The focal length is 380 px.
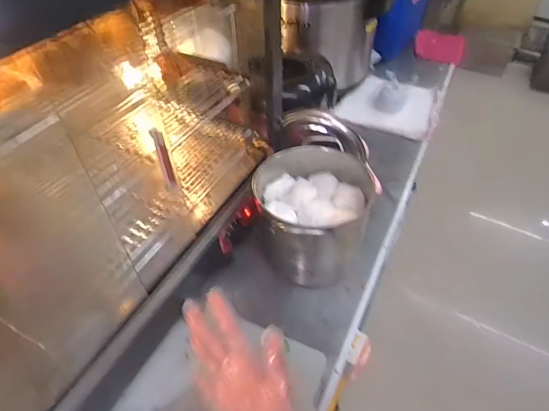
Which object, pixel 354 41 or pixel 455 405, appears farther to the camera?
pixel 455 405

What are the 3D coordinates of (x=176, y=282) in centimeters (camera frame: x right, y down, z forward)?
(-17.0, 13.4, 65.5)

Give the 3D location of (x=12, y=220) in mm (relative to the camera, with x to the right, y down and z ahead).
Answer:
(-380, 21, 548)

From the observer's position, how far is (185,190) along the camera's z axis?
0.75m

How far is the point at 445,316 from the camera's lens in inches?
50.95

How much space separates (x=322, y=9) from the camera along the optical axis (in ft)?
3.44

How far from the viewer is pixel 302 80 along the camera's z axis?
879 mm

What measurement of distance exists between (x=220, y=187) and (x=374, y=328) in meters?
0.93

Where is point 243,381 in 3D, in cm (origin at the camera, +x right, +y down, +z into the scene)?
(-3.5, 19.8, 42.3)

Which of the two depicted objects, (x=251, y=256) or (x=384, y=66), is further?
(x=384, y=66)

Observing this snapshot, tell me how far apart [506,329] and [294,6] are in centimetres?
117.4

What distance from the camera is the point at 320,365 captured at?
65.2cm

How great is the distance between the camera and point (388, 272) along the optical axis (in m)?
1.36

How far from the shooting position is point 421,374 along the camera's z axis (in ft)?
4.36

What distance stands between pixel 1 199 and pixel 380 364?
4.278 ft

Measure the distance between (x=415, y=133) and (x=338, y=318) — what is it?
63.3 cm

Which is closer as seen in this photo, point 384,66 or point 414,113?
point 414,113

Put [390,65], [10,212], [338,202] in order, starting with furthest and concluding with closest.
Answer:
[390,65], [338,202], [10,212]

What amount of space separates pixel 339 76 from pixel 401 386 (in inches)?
43.44

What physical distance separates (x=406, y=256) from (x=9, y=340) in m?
1.12

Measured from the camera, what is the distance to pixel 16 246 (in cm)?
54.8

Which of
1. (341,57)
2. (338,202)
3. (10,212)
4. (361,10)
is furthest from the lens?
(341,57)

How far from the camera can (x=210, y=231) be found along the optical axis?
0.68 metres
